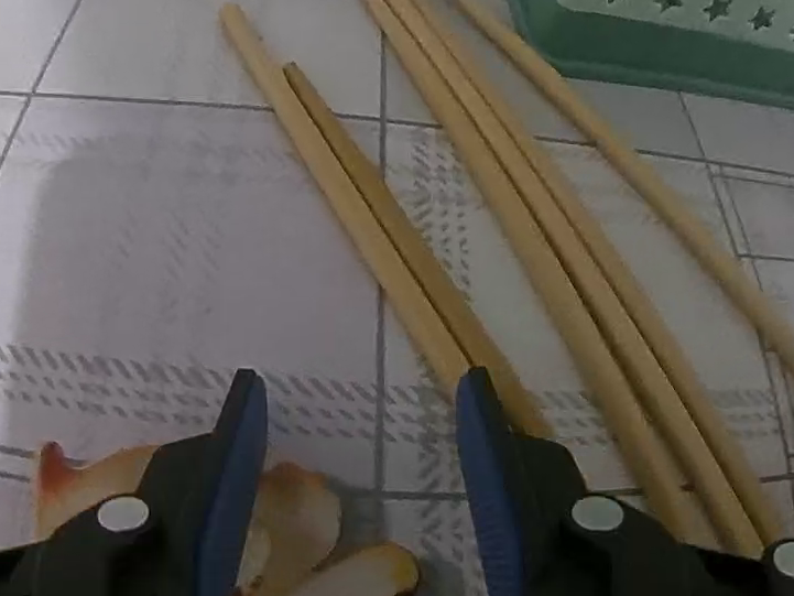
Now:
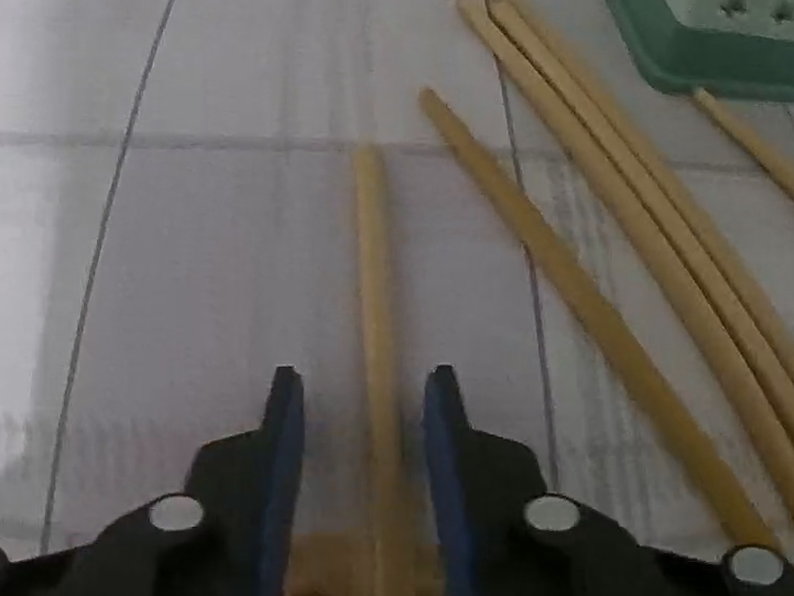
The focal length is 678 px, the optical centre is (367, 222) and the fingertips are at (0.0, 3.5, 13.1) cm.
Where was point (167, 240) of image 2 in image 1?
[53, 179]
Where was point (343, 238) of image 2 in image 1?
[207, 185]
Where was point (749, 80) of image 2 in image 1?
[637, 67]
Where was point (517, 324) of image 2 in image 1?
[356, 272]
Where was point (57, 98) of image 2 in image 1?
out of view
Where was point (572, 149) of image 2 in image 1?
[442, 117]
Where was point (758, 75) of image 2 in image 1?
[646, 62]
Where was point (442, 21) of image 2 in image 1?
[339, 2]
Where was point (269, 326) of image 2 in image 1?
[130, 258]
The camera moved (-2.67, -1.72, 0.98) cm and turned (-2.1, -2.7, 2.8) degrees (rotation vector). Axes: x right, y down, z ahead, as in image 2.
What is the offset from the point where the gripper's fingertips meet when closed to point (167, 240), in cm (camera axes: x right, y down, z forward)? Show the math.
Match in image 1: (53, 179)
Lens distortion: too large to triangulate
Depth ≈ 15.1 cm
Right of the camera = (x - centre x) · depth / focal length = (167 - 367) · 15.1 / 678 = -4.5 cm
Down from the camera = (y - centre y) · depth / focal length = (240 - 222) · 15.1 / 678 = 0.4 cm
From the fingertips = (right, down, depth) - fingertips = (-4.5, 0.4, 15.1) - (0.0, 3.5, 13.1) = (-4.5, -3.1, 2.0) cm
Between the fingers? no
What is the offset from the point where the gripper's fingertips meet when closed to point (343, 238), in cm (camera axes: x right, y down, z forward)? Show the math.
Match in image 1: (207, 185)
Lens distortion: small
Without the rotation = (207, 185) rotated by (2.1, 2.7, -2.8) degrees = (238, 168)
Shift in x = 238 - 343 = -105 px
Pixels from centre = 238 - 367 = -129 px
Depth = (focal length · move right - pixels from centre · move ahead) / shift = (678 · (-2.67) - (-129) · 0.98) / (-105) = (-1810.26 - (-126.42)) / (-105) = -1683.84 / (-105) = 16.0 cm
Right of the camera = (x - centre x) · depth / focal length = (343 - 367) · 16.0 / 678 = -0.6 cm
Down from the camera = (y - centre y) · depth / focal length = (238 - 222) · 16.0 / 678 = 0.4 cm
From the fingertips = (right, down, depth) - fingertips = (-0.6, 0.4, 16.0) - (0.0, 3.5, 13.1) = (-0.6, -3.1, 2.9) cm
Between the fingers? no
